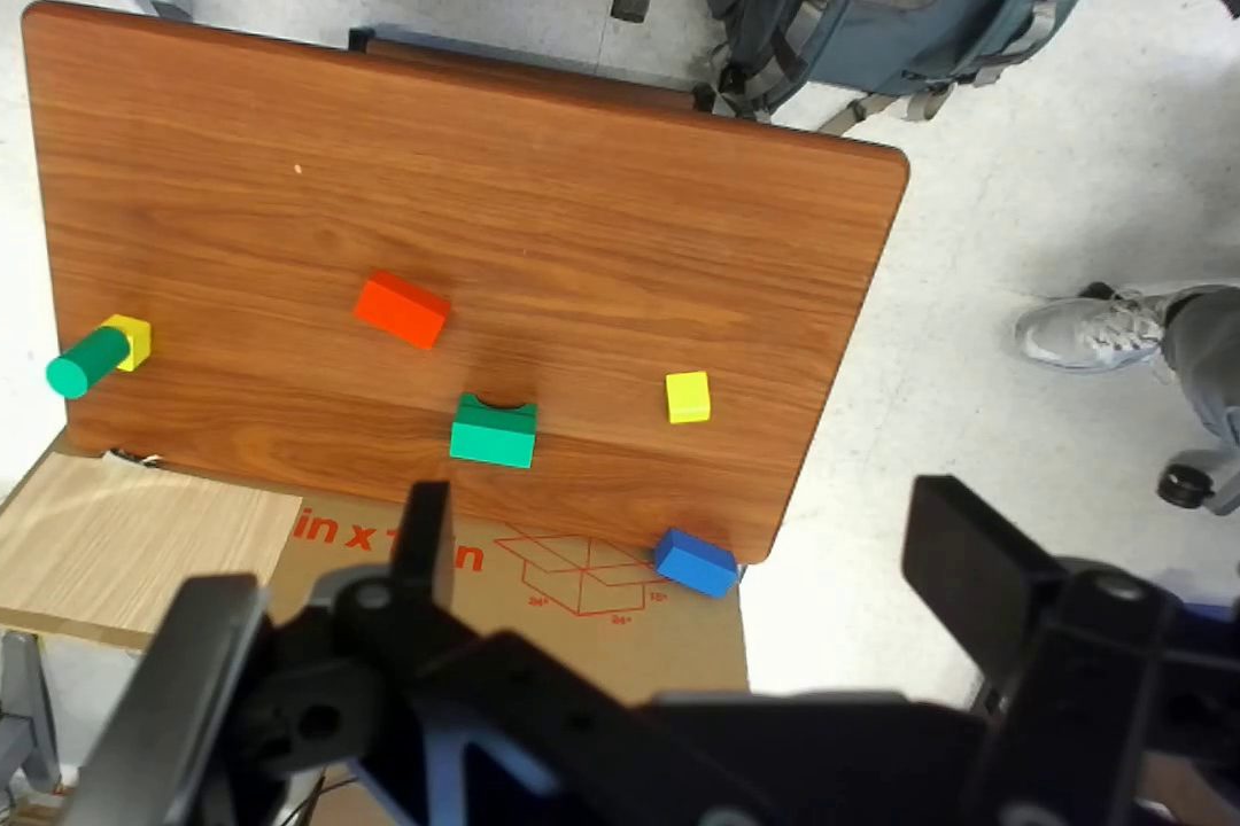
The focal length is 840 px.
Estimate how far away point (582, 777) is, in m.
0.075
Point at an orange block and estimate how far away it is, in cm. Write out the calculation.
Location: (401, 308)
Opposite edges: (363, 289), (441, 328)
Apparent size = √((441 − 363)² + (328 − 289)²) = 87 px
Actual size ≈ 6.2 cm
Distance = focal length × actual size / apparent size = 840 × 6.2 / 87 = 59.9 cm
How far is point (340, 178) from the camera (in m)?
0.587
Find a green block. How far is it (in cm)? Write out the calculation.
Location: (493, 434)
Opposite edges: (452, 424), (534, 437)
Apparent size = √((534 − 452)² + (437 − 424)²) = 83 px
Actual size ≈ 5.9 cm
Distance = focal length × actual size / apparent size = 840 × 5.9 / 83 = 59.7 cm
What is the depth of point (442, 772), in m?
0.096
